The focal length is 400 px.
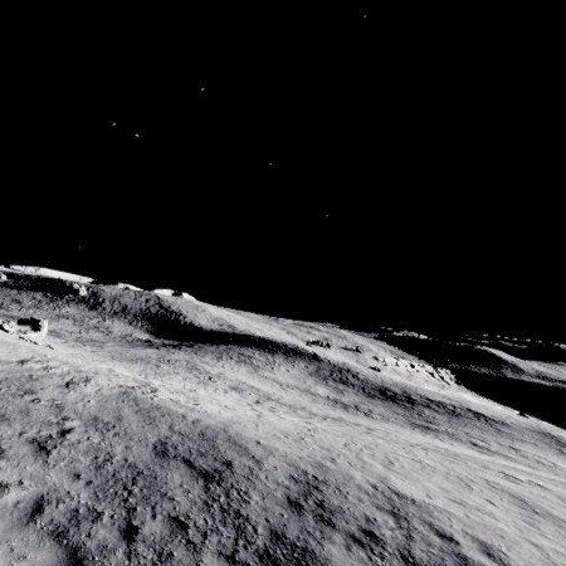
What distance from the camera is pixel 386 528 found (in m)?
9.96

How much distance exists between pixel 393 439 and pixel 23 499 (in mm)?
22411

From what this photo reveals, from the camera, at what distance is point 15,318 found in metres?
76.0

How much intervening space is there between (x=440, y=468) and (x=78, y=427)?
46.7 feet

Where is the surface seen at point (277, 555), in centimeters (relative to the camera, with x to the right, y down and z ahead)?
(-13, 552, 810)

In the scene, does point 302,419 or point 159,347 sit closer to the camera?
point 302,419

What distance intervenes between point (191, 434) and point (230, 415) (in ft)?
14.2

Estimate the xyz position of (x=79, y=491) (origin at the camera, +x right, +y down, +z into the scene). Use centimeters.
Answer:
(-447, 460, 865)

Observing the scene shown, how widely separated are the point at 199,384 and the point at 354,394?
1262 inches

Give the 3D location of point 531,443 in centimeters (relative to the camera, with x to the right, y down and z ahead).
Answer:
(3020, 1985, 5046)

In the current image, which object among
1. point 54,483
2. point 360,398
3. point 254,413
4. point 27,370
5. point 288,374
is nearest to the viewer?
point 54,483

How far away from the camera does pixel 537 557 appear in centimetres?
1022

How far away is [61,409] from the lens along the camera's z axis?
1250 cm

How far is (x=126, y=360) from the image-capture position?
42.0 m

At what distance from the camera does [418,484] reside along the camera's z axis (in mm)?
13802

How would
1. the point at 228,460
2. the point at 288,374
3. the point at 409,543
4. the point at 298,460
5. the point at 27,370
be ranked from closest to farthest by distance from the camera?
the point at 409,543 < the point at 228,460 < the point at 298,460 < the point at 27,370 < the point at 288,374

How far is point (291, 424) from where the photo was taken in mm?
19178

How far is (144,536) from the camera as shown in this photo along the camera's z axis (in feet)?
25.4

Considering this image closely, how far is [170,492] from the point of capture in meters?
9.40

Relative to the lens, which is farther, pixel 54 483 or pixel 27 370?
pixel 27 370

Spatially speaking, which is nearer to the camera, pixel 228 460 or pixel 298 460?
pixel 228 460

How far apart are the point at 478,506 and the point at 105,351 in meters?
42.5

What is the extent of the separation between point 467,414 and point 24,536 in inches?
2479
